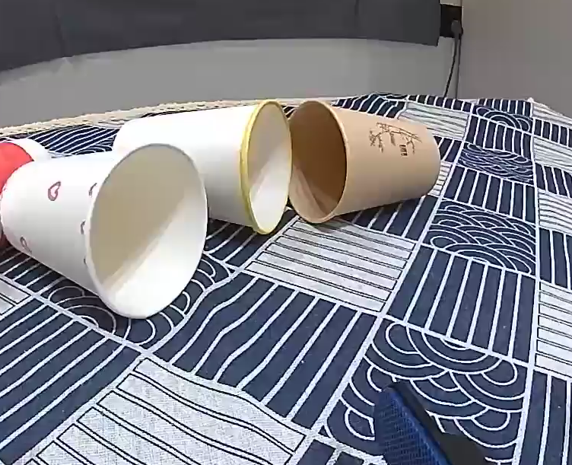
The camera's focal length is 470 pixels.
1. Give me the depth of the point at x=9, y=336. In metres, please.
0.177 m
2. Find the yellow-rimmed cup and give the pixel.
x=230, y=171
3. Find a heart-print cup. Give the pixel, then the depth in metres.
x=109, y=232, 0.190 m
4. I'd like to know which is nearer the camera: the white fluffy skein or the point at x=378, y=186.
White fluffy skein not visible
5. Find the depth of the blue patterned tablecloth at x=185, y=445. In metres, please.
0.143 m
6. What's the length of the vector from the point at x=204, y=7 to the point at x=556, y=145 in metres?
0.788 m
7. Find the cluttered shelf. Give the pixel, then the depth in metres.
No cluttered shelf in view
